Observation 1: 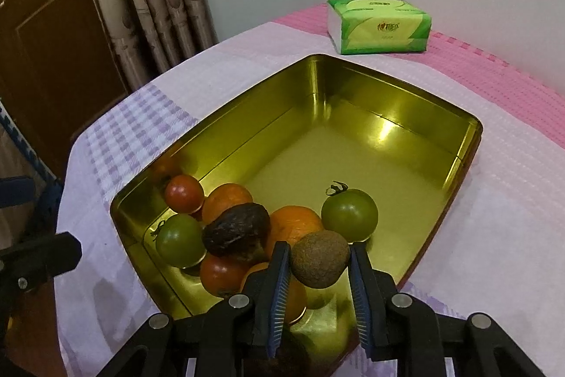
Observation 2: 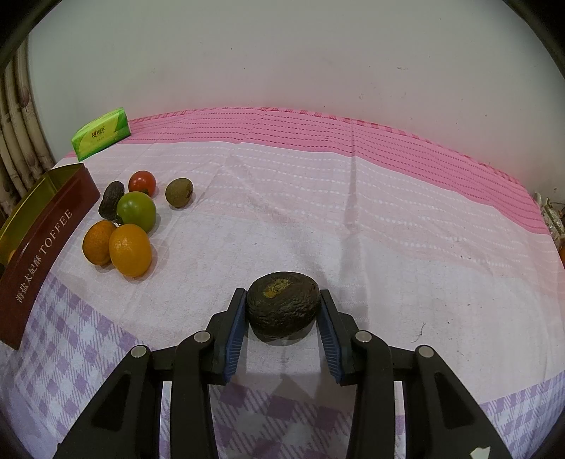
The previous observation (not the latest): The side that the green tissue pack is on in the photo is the right.
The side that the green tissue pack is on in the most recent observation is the left.
